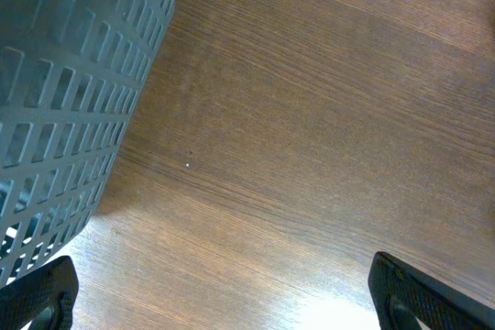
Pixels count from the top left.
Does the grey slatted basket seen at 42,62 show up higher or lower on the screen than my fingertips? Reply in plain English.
The grey slatted basket seen at 42,62 is higher in the image.

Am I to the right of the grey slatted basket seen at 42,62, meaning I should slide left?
Yes.

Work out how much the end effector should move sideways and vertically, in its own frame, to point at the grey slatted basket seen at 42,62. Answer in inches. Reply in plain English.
To line the gripper up with the grey slatted basket seen at 42,62 in its own frame, it should move 3.7 in to the left and 2.1 in up.

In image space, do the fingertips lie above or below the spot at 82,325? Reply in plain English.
The fingertips appear above the spot at 82,325 in the camera image.

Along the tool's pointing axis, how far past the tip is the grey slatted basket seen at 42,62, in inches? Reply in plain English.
The forward distance from the fingertips along the tool axis to the grey slatted basket seen at 42,62 is 3.6 in.

